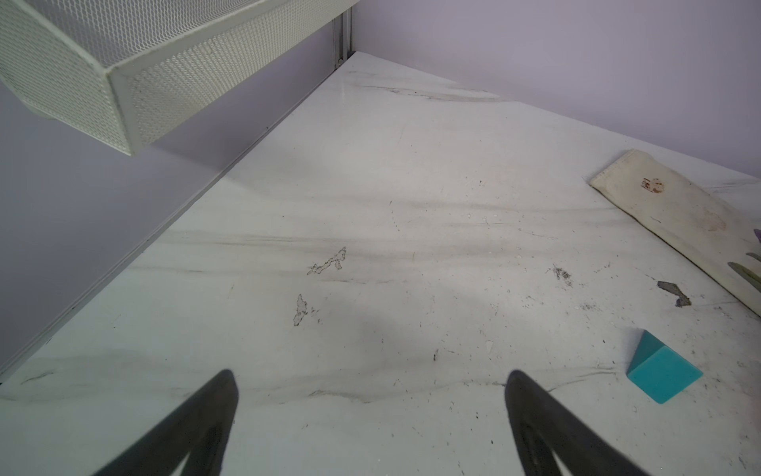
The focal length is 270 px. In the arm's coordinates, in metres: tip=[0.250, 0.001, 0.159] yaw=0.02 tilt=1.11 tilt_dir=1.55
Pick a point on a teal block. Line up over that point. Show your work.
Teal block: pixel (659, 372)
Where the gripper would land: (356, 423)
Error right in the picture ~ 0.259 m
Error up in the picture ~ 0.032 m
Picture right, in the arm's axes = (cos(yaw), sin(yaw)) = (cos(0.02), sin(0.02)) = (1.000, 0.020)
Picture up, in the arm's axes = (-sin(yaw), cos(yaw)) = (-0.020, 1.000)
Move = error right * picture right + error up * picture up = 0.259 * (1.000, 0.020) + 0.032 * (-0.020, 1.000) = (0.258, 0.037) m
New position = tip + move = (0.250, 0.001) + (0.258, 0.037) = (0.508, 0.038) m
Distance to move = sqrt(0.258**2 + 0.037**2) = 0.261 m
Lined up to begin with (within 0.02 m)? 0.261 >= 0.02, so no
